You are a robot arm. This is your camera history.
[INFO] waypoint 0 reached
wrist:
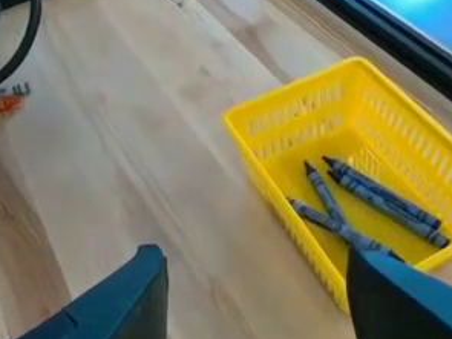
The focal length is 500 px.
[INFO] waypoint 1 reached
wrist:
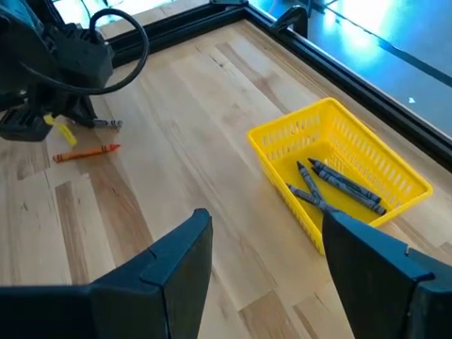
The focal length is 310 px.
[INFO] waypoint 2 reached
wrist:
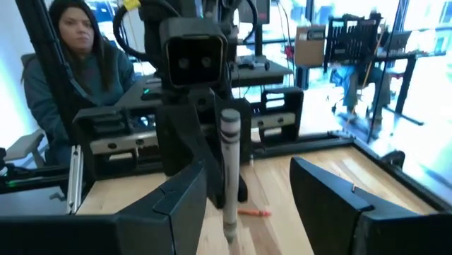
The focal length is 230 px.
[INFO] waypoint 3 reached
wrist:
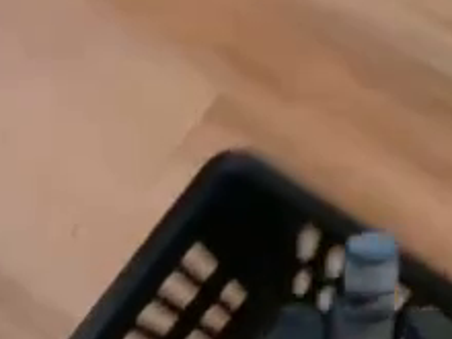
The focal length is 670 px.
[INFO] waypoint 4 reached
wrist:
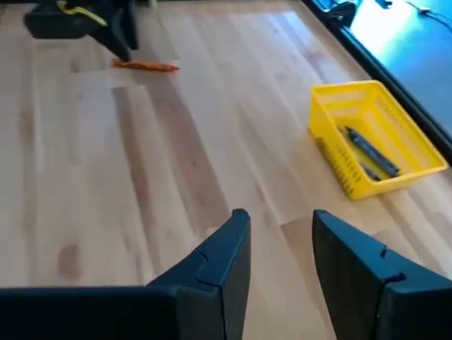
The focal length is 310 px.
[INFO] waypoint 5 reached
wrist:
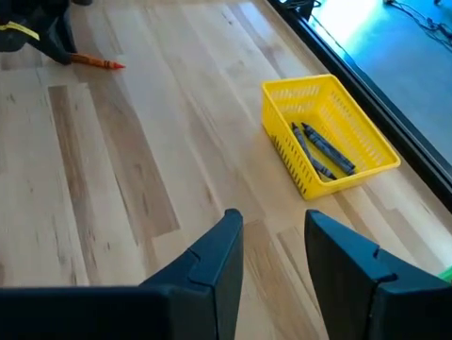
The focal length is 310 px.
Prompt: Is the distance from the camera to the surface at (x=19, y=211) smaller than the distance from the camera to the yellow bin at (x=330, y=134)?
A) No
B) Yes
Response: B

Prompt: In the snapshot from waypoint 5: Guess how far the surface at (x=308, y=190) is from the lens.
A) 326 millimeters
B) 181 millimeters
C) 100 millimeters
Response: A

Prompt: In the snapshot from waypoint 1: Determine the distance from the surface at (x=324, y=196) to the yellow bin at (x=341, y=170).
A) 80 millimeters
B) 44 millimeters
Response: B

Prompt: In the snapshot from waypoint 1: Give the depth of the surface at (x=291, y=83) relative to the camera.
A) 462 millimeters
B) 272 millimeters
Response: A

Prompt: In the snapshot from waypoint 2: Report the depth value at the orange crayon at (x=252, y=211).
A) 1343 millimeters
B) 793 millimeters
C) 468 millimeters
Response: C

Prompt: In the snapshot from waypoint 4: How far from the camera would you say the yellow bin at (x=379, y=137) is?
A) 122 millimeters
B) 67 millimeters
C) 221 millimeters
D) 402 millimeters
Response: D

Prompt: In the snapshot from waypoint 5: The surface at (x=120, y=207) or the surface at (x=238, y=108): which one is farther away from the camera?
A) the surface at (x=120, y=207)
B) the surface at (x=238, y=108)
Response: B

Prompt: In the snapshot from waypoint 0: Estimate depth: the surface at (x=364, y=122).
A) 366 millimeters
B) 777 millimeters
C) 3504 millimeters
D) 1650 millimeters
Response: A

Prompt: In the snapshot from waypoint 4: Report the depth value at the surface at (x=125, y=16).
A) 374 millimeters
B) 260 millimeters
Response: A

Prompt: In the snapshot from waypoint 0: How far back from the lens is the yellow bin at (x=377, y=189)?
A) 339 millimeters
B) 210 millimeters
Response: A

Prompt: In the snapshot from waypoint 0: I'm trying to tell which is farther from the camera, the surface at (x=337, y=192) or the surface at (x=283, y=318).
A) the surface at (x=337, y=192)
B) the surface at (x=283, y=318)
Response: A

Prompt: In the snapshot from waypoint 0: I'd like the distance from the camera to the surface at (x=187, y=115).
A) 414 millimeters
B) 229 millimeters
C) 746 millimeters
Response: A

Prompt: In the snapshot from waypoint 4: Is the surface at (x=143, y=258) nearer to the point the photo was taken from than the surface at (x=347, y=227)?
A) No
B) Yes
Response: A

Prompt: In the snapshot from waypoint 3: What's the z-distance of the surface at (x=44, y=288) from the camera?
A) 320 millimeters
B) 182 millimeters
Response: B

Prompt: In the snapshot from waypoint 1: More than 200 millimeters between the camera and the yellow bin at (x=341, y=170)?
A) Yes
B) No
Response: A

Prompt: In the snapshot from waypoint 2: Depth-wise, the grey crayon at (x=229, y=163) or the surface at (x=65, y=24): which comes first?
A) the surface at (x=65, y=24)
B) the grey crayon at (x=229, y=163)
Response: B

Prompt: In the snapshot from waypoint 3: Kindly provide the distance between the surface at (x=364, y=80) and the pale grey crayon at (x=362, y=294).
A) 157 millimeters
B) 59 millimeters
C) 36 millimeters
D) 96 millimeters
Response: D

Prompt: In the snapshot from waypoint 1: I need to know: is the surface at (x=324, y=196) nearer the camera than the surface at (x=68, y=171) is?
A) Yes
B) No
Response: A

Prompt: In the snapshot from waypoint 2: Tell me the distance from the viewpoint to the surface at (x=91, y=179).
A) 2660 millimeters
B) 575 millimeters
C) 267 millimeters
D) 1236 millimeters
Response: B

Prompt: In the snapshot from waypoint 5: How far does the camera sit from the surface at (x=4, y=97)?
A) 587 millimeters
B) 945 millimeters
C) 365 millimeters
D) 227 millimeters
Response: C

